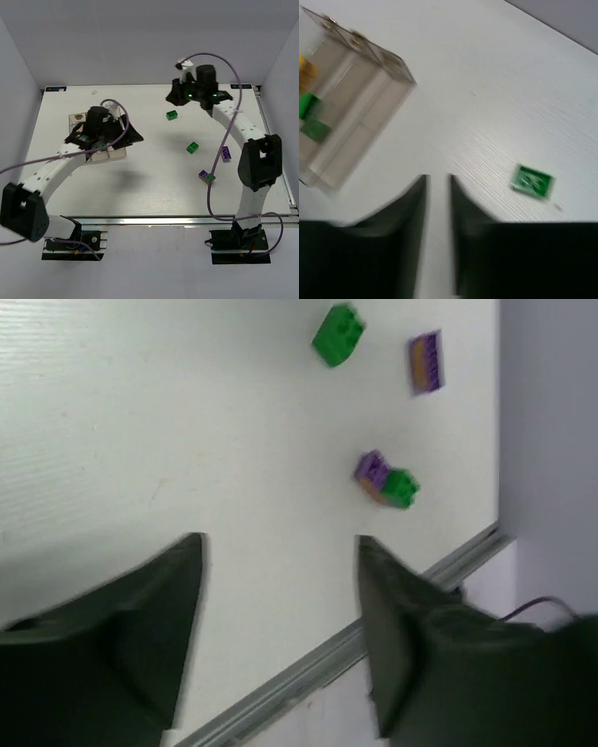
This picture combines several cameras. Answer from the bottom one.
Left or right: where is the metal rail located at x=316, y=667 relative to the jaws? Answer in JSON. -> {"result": "right"}
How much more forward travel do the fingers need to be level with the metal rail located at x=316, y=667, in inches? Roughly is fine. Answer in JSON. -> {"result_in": 3}
